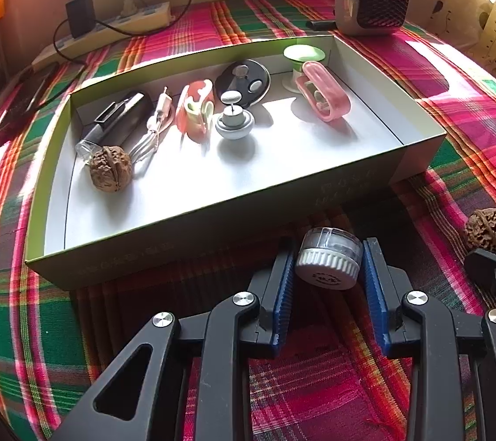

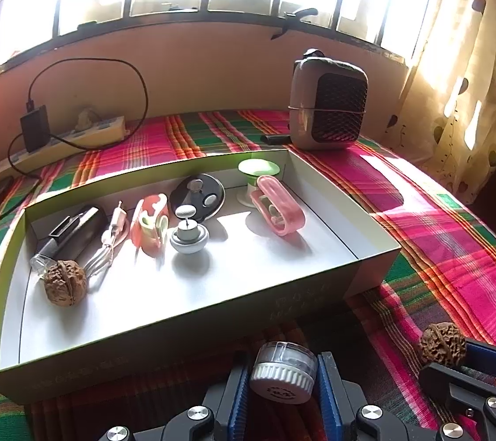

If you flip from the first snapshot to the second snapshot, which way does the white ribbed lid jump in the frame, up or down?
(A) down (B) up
A
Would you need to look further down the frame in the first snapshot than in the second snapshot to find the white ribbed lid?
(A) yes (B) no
B
